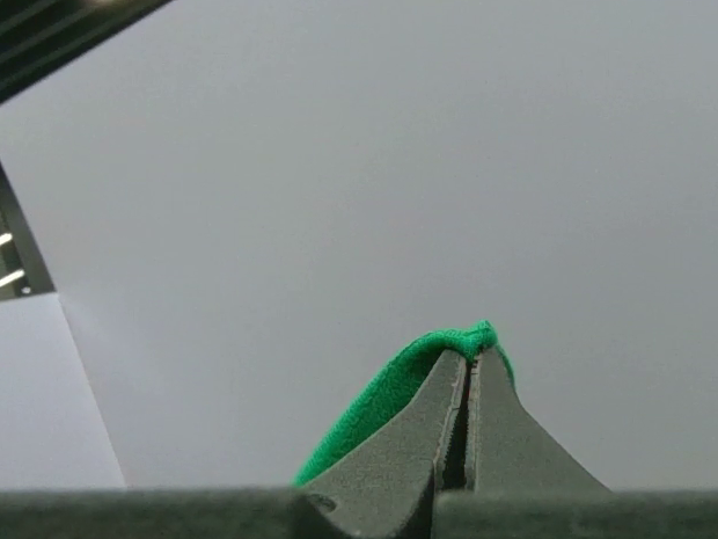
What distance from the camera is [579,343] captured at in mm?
782

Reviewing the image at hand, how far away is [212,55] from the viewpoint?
958mm

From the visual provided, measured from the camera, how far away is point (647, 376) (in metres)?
0.751

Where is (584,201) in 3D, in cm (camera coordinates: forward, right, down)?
(77.1, 23.8, -7.2)

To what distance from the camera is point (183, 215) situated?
0.995 metres

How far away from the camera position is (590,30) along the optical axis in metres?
0.756

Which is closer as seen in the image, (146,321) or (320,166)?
(320,166)

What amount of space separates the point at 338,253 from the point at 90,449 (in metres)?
0.472

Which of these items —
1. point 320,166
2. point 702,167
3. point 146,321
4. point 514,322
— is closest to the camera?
point 702,167

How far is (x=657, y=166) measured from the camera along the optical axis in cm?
73.5

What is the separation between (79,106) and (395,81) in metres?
0.447

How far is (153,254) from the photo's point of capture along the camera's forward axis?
1021mm

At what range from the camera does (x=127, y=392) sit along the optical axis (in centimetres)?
106.0

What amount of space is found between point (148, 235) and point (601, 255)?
57.5 centimetres

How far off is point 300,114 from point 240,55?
0.109 meters

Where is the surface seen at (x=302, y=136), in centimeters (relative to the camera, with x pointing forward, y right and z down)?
(91.0, -6.1, -15.6)

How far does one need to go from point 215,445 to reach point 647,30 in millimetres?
716

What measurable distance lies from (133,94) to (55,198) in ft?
0.611

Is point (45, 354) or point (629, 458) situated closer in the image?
point (629, 458)

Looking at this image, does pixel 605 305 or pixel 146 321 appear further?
pixel 146 321

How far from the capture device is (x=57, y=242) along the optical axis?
42.99 inches

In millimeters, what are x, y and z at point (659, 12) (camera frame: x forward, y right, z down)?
(724, 304, -263)

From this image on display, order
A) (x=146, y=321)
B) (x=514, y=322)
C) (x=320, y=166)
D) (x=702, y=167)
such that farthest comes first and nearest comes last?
1. (x=146, y=321)
2. (x=320, y=166)
3. (x=514, y=322)
4. (x=702, y=167)
